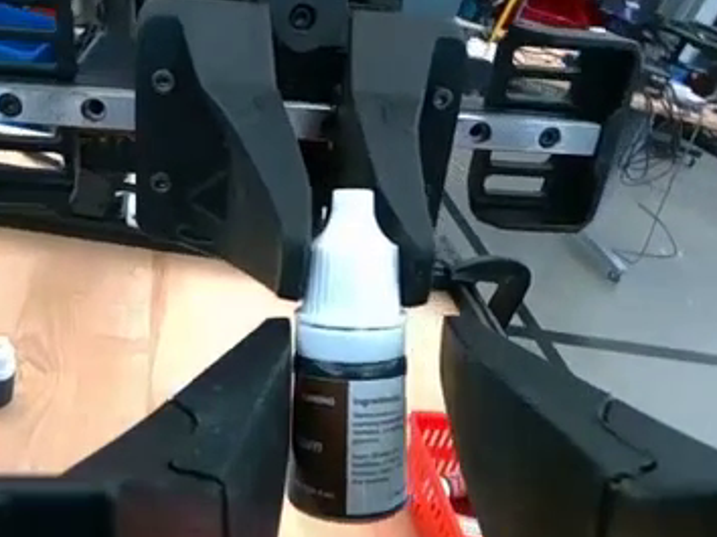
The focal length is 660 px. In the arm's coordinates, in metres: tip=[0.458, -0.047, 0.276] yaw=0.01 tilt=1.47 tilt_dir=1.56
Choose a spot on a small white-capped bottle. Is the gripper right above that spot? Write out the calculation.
Small white-capped bottle: at (349, 367)
Going straight down, the gripper lands at: (364, 341)
Error right in the picture ~ -0.005 m
Error up in the picture ~ -0.013 m
Picture right, in the arm's axes = (cos(yaw), sin(yaw)) = (cos(0.01), sin(0.01)) = (1.000, 0.010)
Picture up, in the arm's axes = (-sin(yaw), cos(yaw)) = (-0.010, 1.000)
Move = error right * picture right + error up * picture up = -0.005 * (1.000, 0.010) + (-0.013) * (-0.010, 1.000) = (-0.005, -0.013) m
New position = tip + move = (0.458, -0.047) + (-0.005, -0.013) = (0.453, -0.060) m
Length of the move = sqrt((-0.005)**2 + (-0.013)**2) = 0.014 m
Lined up (within 0.02 m)? 0.014 < 0.02, so yes
